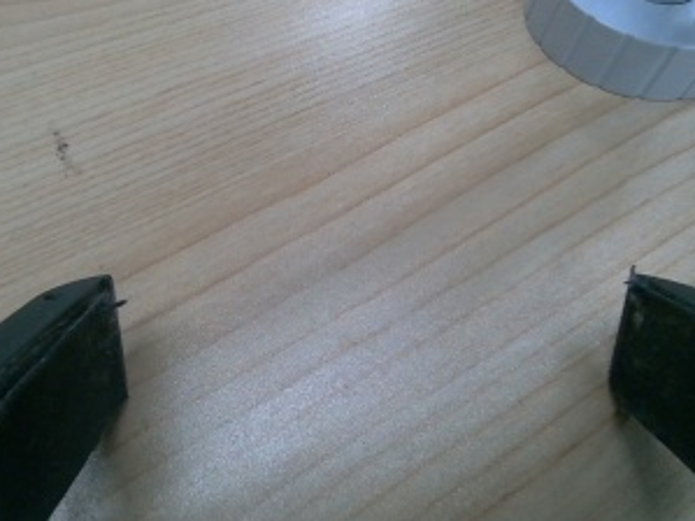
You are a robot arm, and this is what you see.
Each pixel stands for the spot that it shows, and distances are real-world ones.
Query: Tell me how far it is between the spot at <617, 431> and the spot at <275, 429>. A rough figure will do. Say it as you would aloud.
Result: six centimetres
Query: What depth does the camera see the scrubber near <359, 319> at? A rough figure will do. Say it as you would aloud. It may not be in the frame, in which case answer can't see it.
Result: can't see it
